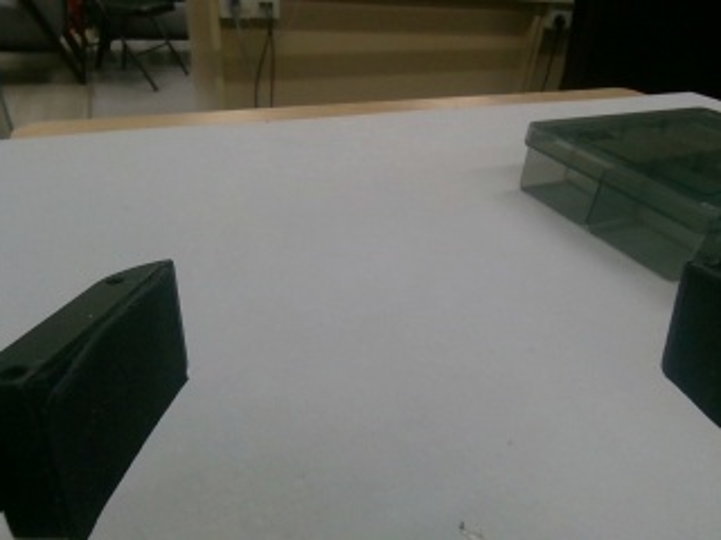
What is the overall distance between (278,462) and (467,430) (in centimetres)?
6.5

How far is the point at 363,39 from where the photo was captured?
1599mm

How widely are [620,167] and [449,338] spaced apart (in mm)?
152

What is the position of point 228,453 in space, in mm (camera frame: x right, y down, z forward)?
(-42, 59, 157)

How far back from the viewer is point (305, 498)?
0.480 ft

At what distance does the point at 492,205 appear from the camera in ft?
1.057

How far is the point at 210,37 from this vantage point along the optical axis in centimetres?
145.2

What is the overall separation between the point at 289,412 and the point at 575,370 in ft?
0.385

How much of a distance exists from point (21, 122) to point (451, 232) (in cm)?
264.2

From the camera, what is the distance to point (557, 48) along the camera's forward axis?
1.842 meters

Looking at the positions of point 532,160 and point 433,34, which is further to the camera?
point 433,34

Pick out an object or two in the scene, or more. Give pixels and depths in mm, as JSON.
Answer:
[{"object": "box", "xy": [683, 178], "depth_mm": 265}]

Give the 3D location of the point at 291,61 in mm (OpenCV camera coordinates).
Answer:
(-216, -659, 1548)

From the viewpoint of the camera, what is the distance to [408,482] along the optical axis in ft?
0.501

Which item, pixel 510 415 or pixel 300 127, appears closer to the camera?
pixel 510 415

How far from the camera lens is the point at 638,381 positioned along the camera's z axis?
196 mm

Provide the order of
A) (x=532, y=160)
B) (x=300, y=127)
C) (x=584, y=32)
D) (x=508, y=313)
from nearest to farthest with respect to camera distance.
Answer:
(x=508, y=313) < (x=532, y=160) < (x=300, y=127) < (x=584, y=32)

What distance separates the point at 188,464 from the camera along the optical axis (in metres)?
0.153
